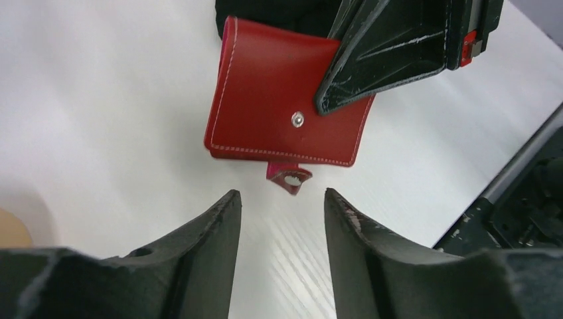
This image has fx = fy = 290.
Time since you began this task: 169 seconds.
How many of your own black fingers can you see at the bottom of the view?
Two of my black fingers are visible.
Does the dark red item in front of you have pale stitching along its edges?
Yes, it has pale stitching.
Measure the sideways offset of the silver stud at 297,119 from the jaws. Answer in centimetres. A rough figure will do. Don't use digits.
One centimetre to the right.
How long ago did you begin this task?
I began this task 169 seconds ago.
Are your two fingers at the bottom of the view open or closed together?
Open, with a gap between them.
